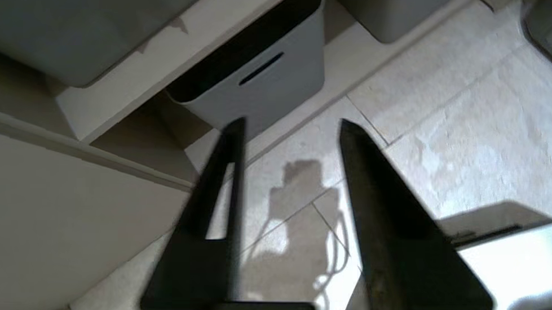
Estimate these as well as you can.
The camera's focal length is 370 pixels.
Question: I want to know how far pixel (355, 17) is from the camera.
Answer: 80.3 centimetres

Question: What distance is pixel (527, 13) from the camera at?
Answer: 75.5 centimetres

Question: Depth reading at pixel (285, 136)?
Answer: 80.3 centimetres

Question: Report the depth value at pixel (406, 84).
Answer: 80.5 centimetres

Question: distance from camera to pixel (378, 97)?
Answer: 80.9 centimetres

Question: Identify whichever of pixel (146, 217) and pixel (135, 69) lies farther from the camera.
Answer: Pixel (146, 217)

